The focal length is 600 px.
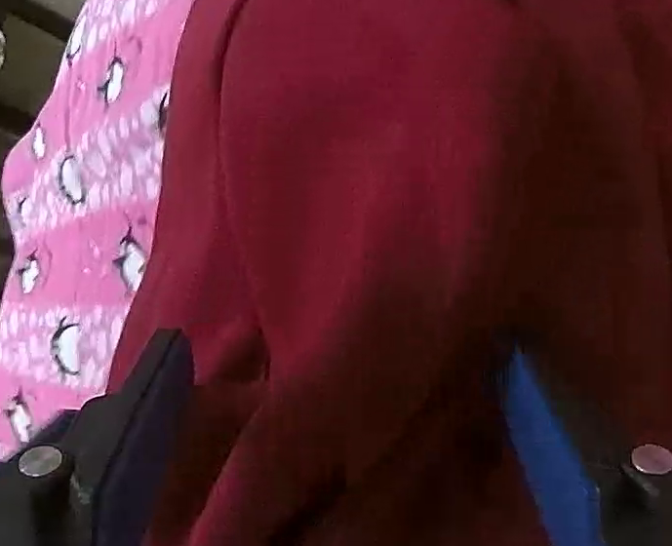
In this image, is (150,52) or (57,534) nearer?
(57,534)

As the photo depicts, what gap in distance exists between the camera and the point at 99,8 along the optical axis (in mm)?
447

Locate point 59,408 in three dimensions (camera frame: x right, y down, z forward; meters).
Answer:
(-0.221, 0.115, 0.443)

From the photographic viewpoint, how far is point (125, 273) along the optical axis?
15.99 inches

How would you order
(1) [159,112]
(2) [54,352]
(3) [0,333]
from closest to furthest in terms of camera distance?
(1) [159,112] < (2) [54,352] < (3) [0,333]

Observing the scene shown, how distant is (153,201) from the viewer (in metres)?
0.378

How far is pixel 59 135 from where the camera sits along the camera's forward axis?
482mm

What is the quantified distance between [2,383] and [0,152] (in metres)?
2.234

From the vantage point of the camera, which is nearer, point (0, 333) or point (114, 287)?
point (114, 287)

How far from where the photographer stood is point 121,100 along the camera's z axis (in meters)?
0.389

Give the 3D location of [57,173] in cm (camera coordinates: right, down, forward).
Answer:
(-25.0, -8.3, 49.3)

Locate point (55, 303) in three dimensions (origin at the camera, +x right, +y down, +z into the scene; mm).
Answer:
(-239, 32, 477)

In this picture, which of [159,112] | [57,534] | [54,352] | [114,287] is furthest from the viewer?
[54,352]

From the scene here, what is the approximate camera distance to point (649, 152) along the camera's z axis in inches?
4.92

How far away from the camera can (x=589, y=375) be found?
0.121 m

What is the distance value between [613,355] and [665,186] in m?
0.044

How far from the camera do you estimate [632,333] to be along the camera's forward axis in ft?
0.398

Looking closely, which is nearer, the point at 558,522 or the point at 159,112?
the point at 558,522

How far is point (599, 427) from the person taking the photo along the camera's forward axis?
3.35 inches

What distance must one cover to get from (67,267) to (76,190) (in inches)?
2.58

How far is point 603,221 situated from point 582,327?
0.024 metres

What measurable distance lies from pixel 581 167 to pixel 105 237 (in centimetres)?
38.5

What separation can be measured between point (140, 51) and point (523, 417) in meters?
0.372
